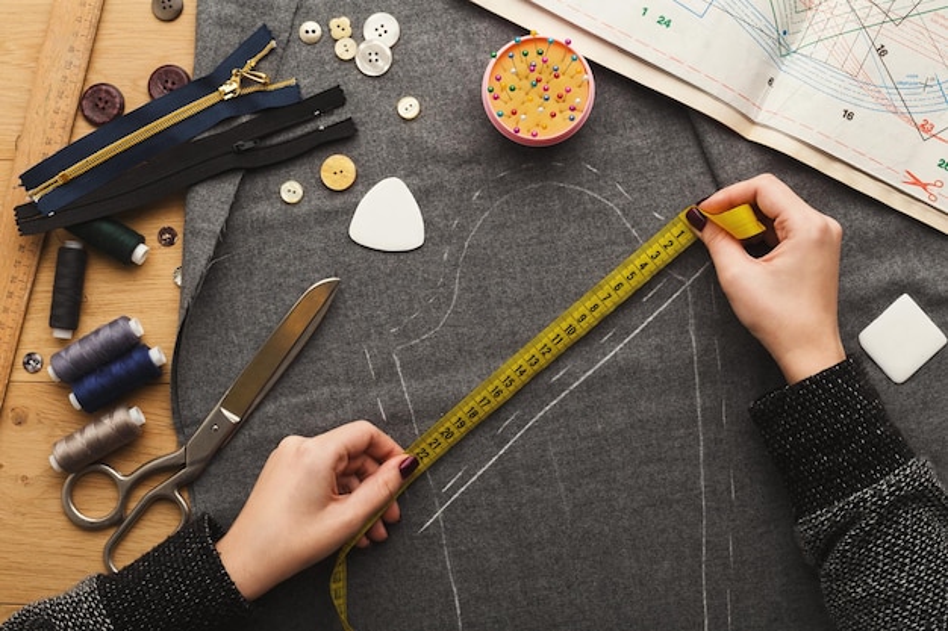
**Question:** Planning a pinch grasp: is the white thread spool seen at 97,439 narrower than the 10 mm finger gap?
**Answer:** nope

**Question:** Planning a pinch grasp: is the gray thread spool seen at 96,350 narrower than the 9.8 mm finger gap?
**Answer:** nope

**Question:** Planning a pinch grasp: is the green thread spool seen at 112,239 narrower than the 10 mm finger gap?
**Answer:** nope

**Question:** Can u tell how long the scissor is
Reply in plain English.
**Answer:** I'd say 217 mm.

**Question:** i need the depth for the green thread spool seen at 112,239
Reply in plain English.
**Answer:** It's about 809 mm away.

